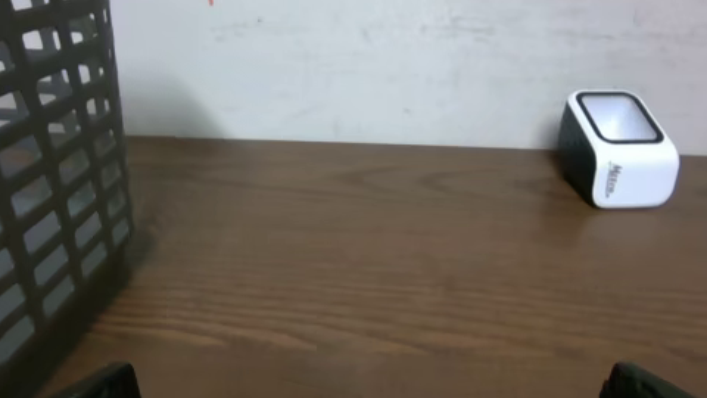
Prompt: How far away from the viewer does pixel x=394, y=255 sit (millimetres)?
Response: 415 millimetres.

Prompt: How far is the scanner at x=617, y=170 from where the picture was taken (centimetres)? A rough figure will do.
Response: 46 centimetres.

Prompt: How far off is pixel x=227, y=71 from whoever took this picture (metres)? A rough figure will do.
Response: 0.59 metres.

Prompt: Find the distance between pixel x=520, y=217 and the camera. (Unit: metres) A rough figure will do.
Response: 0.47 metres.

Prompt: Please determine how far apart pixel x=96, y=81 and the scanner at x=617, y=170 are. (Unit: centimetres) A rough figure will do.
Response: 45 centimetres.

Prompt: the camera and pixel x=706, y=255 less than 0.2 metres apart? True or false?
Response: False.

